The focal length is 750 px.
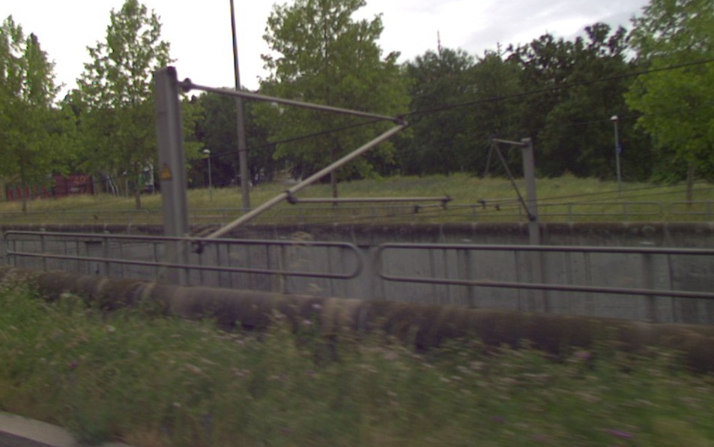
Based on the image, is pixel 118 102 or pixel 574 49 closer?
pixel 118 102

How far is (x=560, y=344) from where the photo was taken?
1801 cm

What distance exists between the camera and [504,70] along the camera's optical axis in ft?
219

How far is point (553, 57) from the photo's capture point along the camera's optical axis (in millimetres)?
57687

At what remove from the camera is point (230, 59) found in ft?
120

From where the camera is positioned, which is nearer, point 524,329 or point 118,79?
point 524,329

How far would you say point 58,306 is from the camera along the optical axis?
7386 mm

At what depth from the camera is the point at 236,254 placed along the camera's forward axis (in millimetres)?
21903

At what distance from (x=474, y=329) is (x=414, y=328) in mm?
1547

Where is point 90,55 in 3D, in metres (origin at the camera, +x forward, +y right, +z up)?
(42.62, -15.87, 9.72)

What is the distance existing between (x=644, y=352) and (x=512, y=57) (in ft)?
149

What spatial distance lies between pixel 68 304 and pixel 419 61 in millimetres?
63135

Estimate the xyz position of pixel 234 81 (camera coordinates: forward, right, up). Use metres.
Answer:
(36.79, -6.14, 6.90)

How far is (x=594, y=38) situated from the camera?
53.7 meters

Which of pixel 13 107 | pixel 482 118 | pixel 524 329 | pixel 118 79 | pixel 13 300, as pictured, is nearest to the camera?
pixel 13 300

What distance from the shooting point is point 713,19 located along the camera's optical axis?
29.0 m

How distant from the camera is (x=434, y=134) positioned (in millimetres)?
66306

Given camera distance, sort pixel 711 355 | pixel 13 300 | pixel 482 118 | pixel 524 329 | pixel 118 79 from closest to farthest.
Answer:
1. pixel 13 300
2. pixel 711 355
3. pixel 524 329
4. pixel 118 79
5. pixel 482 118

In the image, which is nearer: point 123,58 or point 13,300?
point 13,300

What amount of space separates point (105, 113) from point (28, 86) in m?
10.1

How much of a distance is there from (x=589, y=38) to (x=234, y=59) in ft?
91.0

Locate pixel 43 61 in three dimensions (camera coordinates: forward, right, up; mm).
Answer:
(52276, -23135, 11662)

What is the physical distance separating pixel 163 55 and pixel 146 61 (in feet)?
3.91
